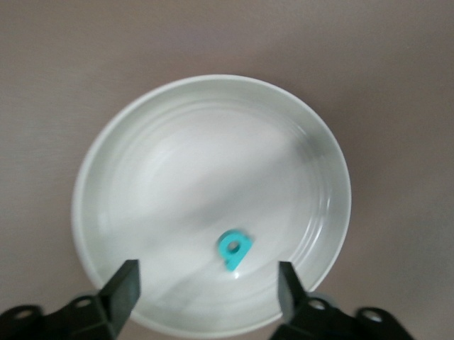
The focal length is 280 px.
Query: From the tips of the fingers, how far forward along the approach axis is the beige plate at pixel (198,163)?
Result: That'd be 50 mm.
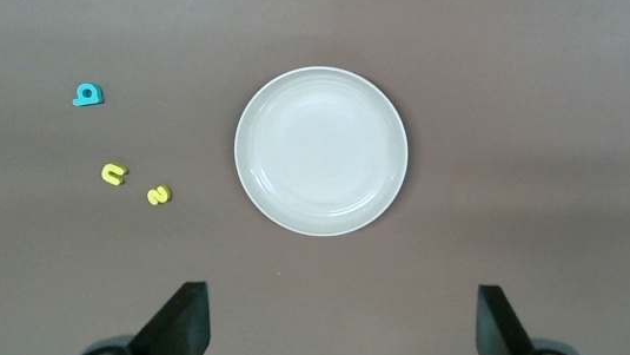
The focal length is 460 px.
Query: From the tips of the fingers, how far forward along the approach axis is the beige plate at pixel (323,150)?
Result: That'd be 379 mm.
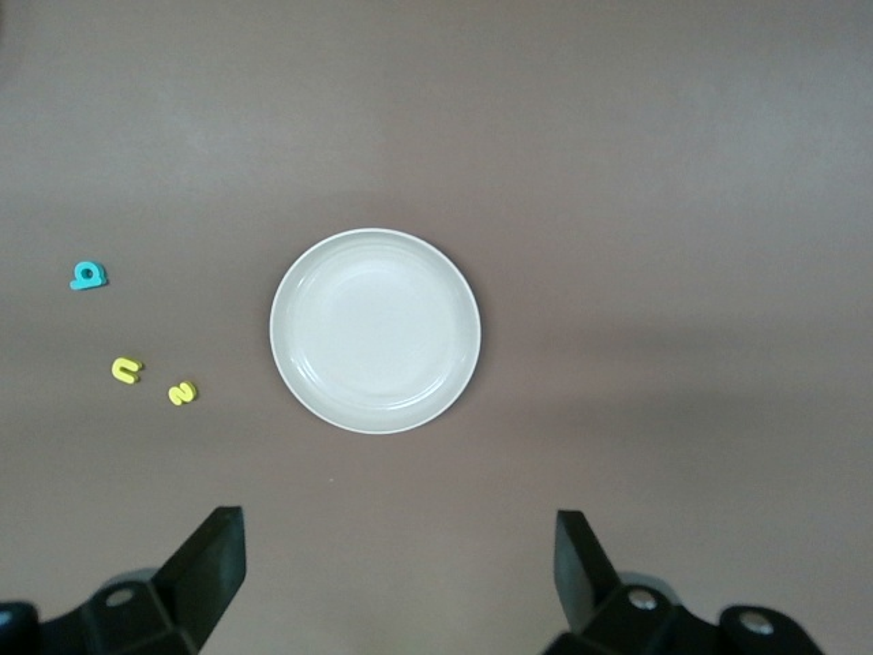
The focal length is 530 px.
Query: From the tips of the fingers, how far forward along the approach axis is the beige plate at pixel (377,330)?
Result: That'd be 358 mm.
